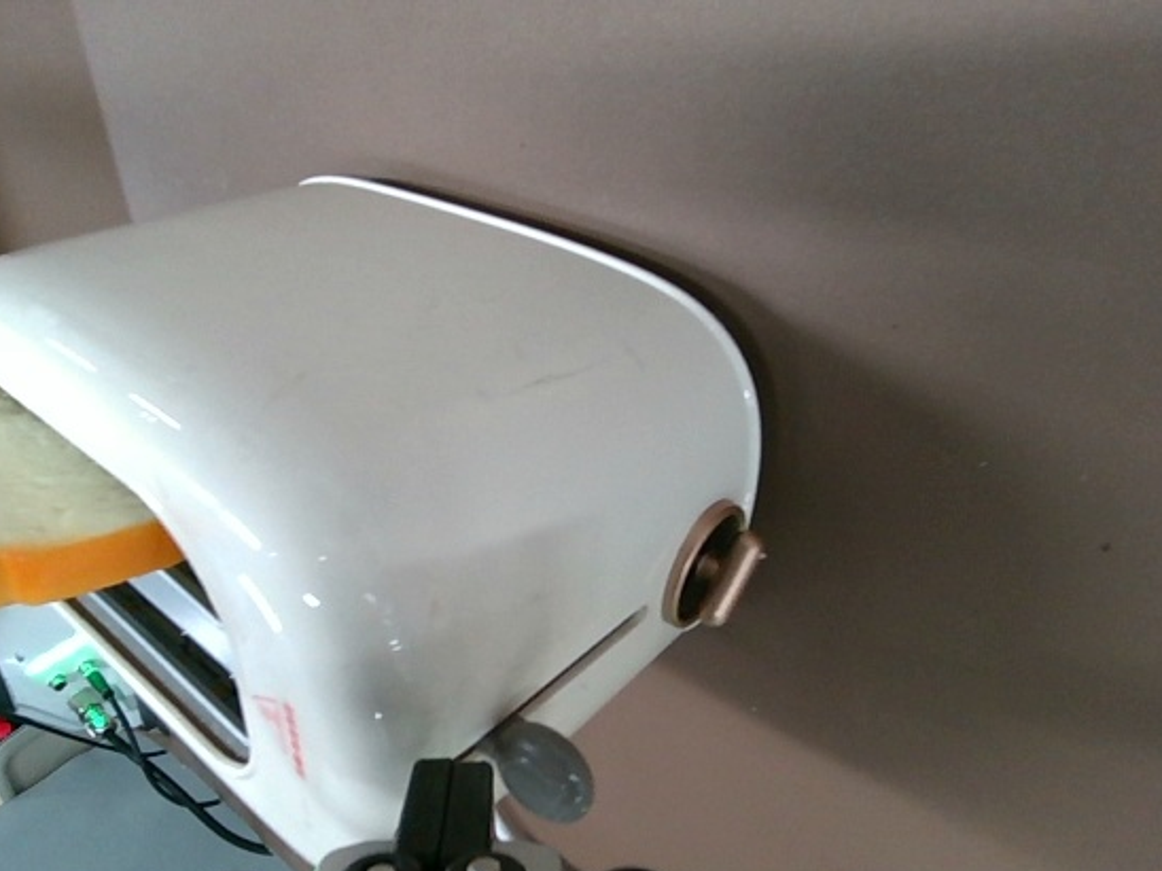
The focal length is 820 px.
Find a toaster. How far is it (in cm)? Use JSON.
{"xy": [444, 446], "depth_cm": 17.0}
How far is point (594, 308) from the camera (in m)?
0.22
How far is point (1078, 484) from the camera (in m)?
0.20
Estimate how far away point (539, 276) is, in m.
0.23
